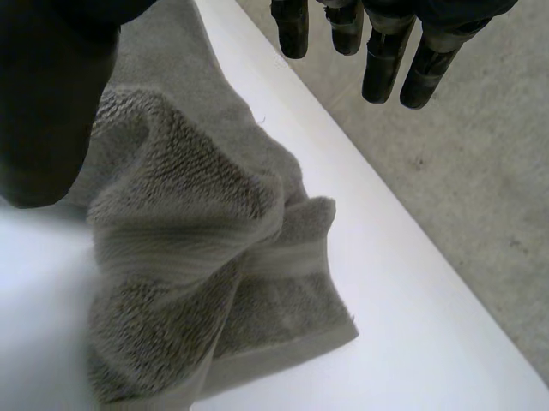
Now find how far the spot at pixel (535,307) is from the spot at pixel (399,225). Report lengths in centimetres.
25.4cm
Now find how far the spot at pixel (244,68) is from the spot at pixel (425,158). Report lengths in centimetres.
36.1cm
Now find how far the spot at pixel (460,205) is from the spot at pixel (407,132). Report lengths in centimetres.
16.1cm
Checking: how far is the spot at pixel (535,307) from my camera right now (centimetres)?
54.8cm
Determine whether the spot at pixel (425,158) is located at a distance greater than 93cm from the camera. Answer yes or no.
No
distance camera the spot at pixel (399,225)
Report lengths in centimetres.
57.7cm
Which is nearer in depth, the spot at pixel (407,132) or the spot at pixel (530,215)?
The spot at pixel (530,215)
